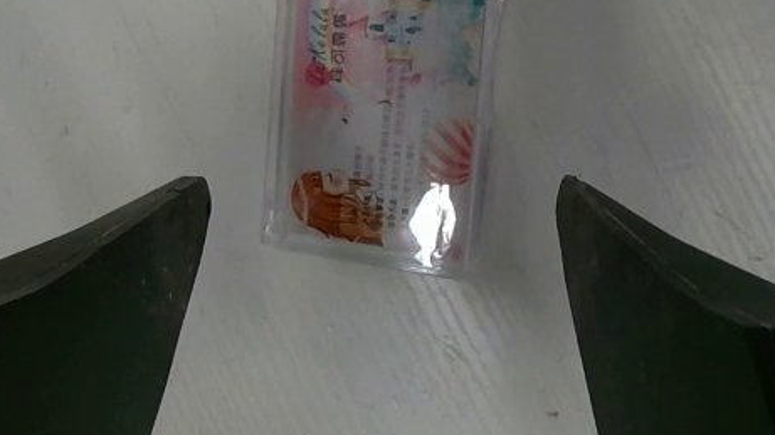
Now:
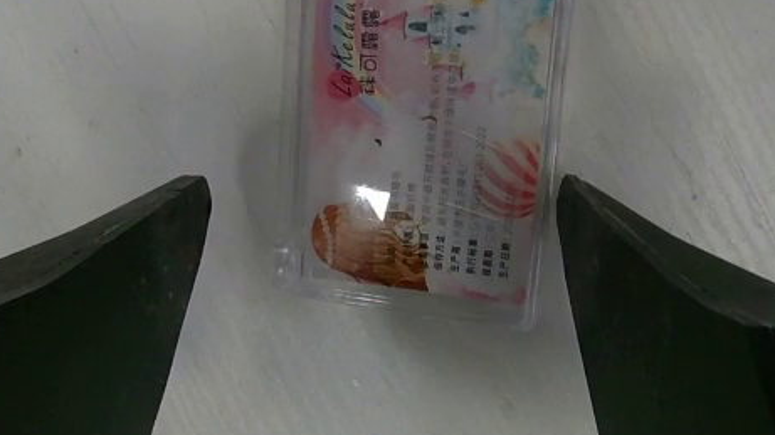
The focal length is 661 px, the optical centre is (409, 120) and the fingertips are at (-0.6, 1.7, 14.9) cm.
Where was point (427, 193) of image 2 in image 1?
[382, 164]
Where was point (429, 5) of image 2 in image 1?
[385, 11]
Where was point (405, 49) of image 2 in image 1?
[367, 46]
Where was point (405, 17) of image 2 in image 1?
[367, 20]
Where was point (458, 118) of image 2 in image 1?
[407, 102]
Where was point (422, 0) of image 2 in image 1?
[380, 6]
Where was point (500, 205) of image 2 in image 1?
[441, 174]
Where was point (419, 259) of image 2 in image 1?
[376, 219]
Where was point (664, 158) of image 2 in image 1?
[584, 139]
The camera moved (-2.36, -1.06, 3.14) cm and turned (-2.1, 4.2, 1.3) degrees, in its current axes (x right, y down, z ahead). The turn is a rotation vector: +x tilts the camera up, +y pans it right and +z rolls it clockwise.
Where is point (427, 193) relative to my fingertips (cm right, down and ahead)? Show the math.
Same point in image 1: (382, 164)
Lens distortion: small
Corrected for the turn = (382, 164) rotated by (2.1, -4.2, -1.3) degrees = (334, 141)
Parallax in x = 334 − 427 = -93 px
Pixels from centre = 334 − 409 = -75 px
Depth = (focal length × move right − pixels from centre × move ahead) ÷ parallax = (661 × (-2.36) − (-75) × 3.14) ÷ (-93) = (-1559.96 − (-235.5)) ÷ (-93) = -1324.46 ÷ (-93) = 14.2 cm
Right of the camera = (x − centre x) × depth ÷ focal length = (427 − 409) × 14.2 ÷ 661 = 0.4 cm
Down from the camera = (y − centre y) × depth ÷ focal length = (193 − 120) × 14.2 ÷ 661 = 1.6 cm
Offset = (right, down, depth) − fingertips = (0.4, 1.6, 14.2) − (-0.6, 1.7, 14.9) = (1.0, -0.1, -0.7) cm
Would the fingertips close on that exact spot? yes
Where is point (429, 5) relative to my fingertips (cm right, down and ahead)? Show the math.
Same point in image 1: (385, 11)
Lens distortion: small
Corrected for the turn = (385, 11) rotated by (2.1, -4.2, -1.3) degrees = (333, -14)
Parallax in x = 333 − 429 = -96 px
Pixels from centre = 333 − 409 = -76 px
Depth = (focal length × move right − pixels from centre × move ahead) ÷ parallax = (661 × (-2.36) − (-76) × 3.14) ÷ (-96) = (-1559.96 − (-238.64)) ÷ (-96) = -1321.32 ÷ (-96) = 13.8 cm
Right of the camera = (x − centre x) × depth ÷ focal length = (429 − 409) × 13.8 ÷ 661 = 0.4 cm
Down from the camera = (y − centre y) × depth ÷ focal length = (5 − 120) × 13.8 ÷ 661 = -2.4 cm
Offset = (right, down, depth) − fingertips = (0.4, -2.4, 13.8) − (-0.6, 1.7, 14.9) = (1.0, -4.1, -1.1) cm
Would the fingertips close on that exact spot? no
